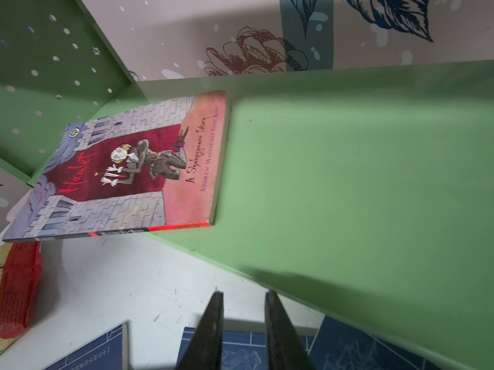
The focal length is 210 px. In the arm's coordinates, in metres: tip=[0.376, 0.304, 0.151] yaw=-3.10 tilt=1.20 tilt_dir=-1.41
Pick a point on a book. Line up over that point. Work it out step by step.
Book: pixel (130, 176)
Going straight down, the gripper lands at: (251, 307)
Gap right in the image: about -0.102 m
Gap up in the image: about 0.096 m
Image right, in the arm's axes = (cos(yaw), sin(yaw)) = (cos(-3.10), sin(-3.10)) = (-0.999, -0.042)
Image up, in the arm's axes = (-sin(yaw), cos(yaw)) = (0.042, -0.999)
Move = gap right * image right + gap up * image up = -0.102 * (-0.999, -0.042) + 0.096 * (0.042, -0.999) = (0.106, -0.092) m
New position = tip + move = (0.376, 0.304) + (0.106, -0.092) = (0.482, 0.212) m
Distance to move = sqrt(0.106^2 + (-0.092)^2) = 0.140 m
Lined up before moving (within 0.02 m)? 0.140 >= 0.02, so no
